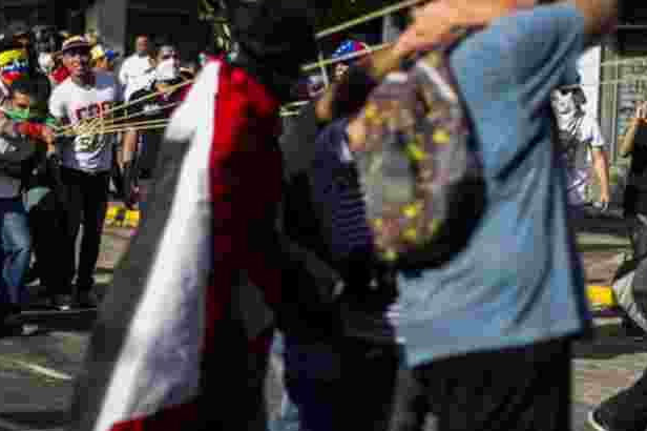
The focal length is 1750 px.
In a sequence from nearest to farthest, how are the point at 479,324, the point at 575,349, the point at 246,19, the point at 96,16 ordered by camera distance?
the point at 479,324, the point at 246,19, the point at 575,349, the point at 96,16

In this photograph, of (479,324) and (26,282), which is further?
(26,282)

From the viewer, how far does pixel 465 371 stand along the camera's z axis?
416 cm

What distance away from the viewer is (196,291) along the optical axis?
452 centimetres

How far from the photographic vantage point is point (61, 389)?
8.96 m

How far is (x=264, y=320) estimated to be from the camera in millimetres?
4795

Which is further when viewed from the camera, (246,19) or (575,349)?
(575,349)

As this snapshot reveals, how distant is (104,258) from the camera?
1530 cm

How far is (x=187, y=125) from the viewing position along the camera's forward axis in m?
4.60

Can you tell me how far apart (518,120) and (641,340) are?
26.7 feet

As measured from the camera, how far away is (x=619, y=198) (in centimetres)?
2738

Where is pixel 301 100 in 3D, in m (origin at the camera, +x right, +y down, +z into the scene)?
(-0.07, -0.40, 6.11)

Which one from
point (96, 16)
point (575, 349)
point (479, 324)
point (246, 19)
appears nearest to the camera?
point (479, 324)

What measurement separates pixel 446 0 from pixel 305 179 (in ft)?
2.78

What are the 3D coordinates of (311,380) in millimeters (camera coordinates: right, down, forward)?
(-34, 459, 4911)

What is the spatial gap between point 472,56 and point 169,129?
3.01ft

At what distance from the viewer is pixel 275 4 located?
4.99m

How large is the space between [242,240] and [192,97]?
408 mm

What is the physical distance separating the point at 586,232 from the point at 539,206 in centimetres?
1710

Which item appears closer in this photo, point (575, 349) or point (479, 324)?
point (479, 324)

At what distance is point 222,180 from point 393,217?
560mm

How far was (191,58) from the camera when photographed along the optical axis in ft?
118

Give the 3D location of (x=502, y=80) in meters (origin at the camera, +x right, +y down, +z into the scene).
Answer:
(0.42, -0.32, 4.15)
